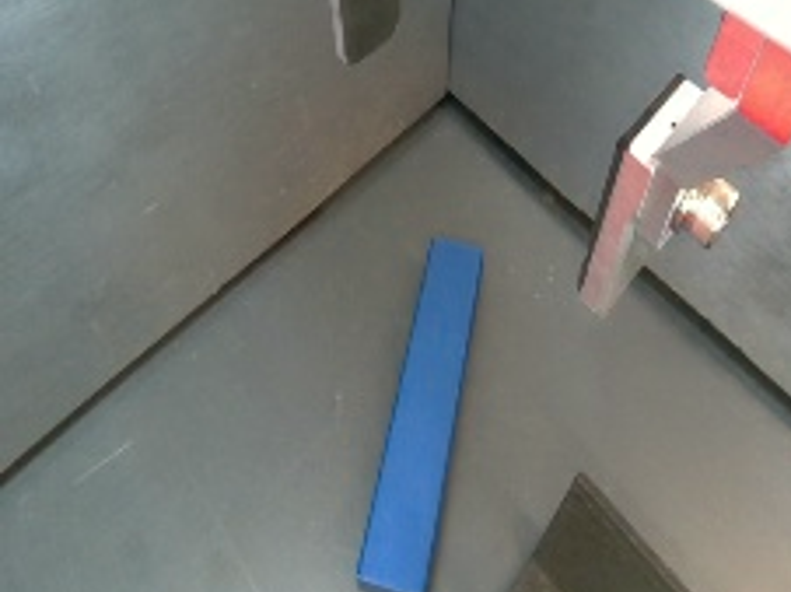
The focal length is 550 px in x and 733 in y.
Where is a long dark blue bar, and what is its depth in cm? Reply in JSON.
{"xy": [404, 527], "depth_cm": 25.3}
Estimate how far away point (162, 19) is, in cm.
30.6
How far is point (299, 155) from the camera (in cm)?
35.1
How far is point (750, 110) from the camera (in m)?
0.092
